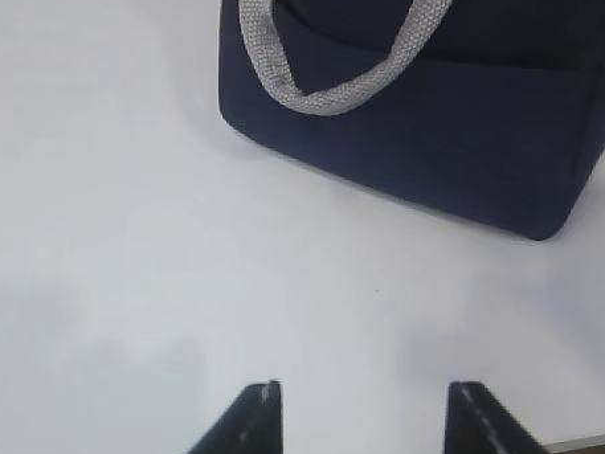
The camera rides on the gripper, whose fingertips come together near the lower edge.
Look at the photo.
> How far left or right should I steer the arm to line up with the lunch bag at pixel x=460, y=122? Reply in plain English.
1.8 inches to the right.
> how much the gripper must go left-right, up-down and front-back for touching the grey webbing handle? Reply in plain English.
0.6 inches to the left, 1.5 inches up and 7.4 inches forward from the fingertips.
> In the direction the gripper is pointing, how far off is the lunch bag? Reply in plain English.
8.3 inches more.
